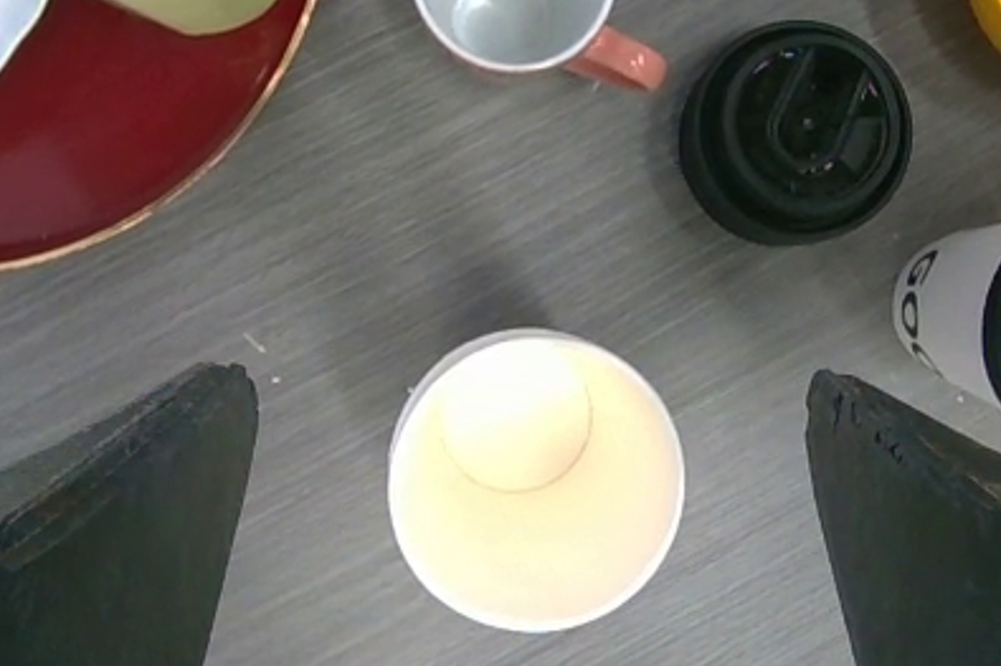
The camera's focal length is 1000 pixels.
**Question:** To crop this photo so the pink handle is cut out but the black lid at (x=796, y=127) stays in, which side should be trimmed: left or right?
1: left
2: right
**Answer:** 1

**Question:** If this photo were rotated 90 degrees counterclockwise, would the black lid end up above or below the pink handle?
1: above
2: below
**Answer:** 1

